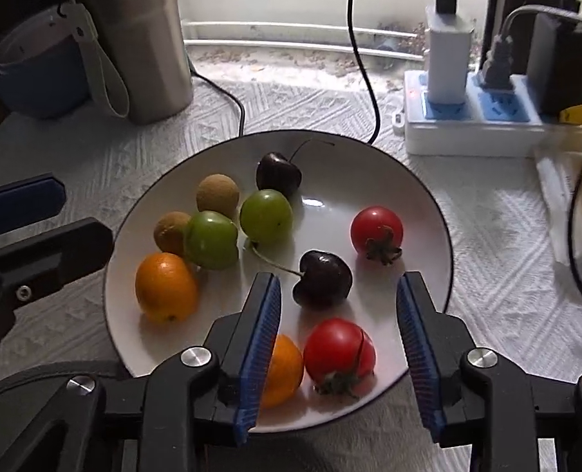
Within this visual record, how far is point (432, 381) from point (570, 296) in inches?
6.12

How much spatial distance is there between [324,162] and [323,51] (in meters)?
1.678

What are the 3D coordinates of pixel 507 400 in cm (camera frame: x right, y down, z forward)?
(4.1, 3.4, 6.5)

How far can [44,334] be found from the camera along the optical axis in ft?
0.692

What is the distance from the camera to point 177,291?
0.615 ft

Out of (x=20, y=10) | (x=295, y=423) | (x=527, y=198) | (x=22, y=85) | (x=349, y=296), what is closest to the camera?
(x=295, y=423)

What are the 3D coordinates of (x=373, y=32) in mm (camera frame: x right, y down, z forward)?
(357, -910, 1582)

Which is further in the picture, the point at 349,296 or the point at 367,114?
the point at 367,114

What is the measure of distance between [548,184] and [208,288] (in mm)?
211

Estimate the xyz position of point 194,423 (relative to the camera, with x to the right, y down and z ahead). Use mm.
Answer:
(-19, 37, 69)

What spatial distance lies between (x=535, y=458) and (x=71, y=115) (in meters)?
0.430

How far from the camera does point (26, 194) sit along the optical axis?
13.9cm

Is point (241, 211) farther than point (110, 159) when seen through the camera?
No

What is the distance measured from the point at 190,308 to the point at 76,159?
0.203 meters

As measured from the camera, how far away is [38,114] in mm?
335

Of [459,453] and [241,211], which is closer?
[459,453]

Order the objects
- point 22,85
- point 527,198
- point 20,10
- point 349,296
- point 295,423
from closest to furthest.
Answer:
point 295,423, point 349,296, point 527,198, point 22,85, point 20,10

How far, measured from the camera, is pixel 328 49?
1694 millimetres

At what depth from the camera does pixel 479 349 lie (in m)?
0.079

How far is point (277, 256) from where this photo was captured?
21.9cm

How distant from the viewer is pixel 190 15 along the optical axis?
1.807 meters

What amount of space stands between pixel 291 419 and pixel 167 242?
0.117 metres

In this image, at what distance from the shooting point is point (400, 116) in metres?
0.280
